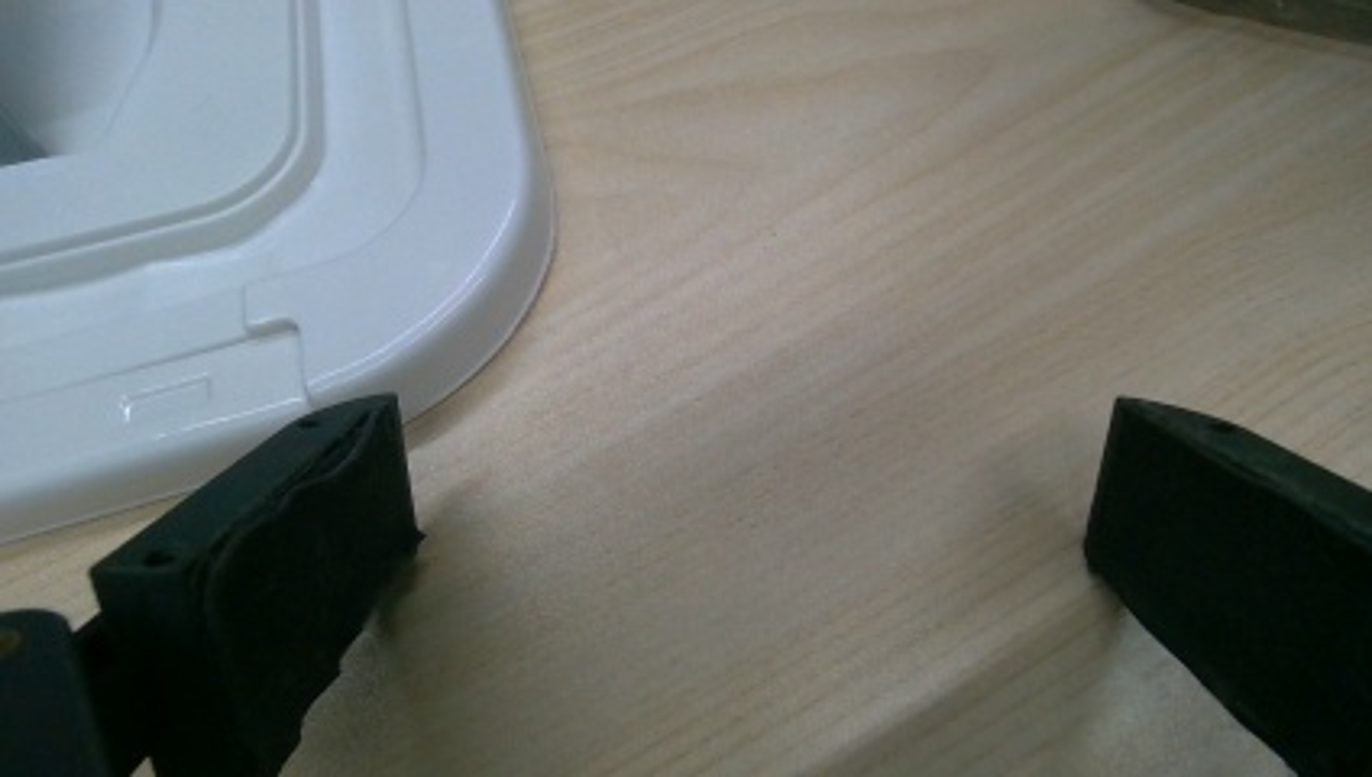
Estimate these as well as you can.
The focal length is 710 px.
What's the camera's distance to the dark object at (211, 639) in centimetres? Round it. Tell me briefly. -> Around 6 cm.
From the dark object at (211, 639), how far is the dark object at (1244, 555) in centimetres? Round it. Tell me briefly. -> It's about 10 cm.
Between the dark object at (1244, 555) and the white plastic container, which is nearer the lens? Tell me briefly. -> The dark object sits closer.
